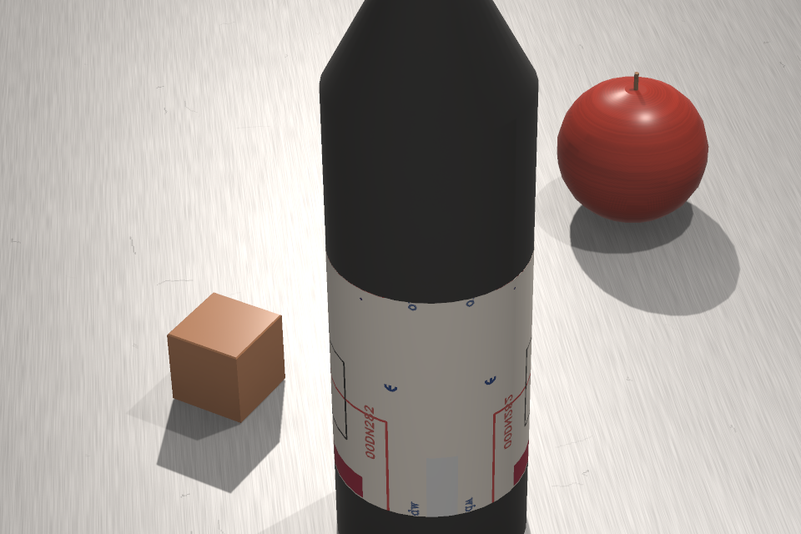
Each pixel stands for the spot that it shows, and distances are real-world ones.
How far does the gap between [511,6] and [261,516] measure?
51.5cm

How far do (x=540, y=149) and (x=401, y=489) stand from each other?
1.232 ft

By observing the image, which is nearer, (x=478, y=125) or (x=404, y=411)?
(x=478, y=125)

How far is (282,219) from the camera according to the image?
3.888 feet

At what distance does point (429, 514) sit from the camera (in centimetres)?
92.0

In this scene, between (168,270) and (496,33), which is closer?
(496,33)

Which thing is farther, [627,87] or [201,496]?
[627,87]

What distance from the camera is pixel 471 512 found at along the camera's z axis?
0.92 metres

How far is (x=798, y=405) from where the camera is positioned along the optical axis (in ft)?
3.42

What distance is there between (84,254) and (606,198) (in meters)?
0.29

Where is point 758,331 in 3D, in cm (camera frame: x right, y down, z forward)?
(18.6, 3.3, 109.3)

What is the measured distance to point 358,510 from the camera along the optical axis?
0.94 meters

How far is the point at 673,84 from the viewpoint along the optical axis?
1.30 m

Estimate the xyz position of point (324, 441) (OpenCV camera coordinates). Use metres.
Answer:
(-0.037, 0.085, 1.025)

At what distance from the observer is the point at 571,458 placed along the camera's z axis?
1013 millimetres

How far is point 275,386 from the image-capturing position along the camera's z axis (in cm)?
105.9

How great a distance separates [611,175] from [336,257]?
0.989 ft
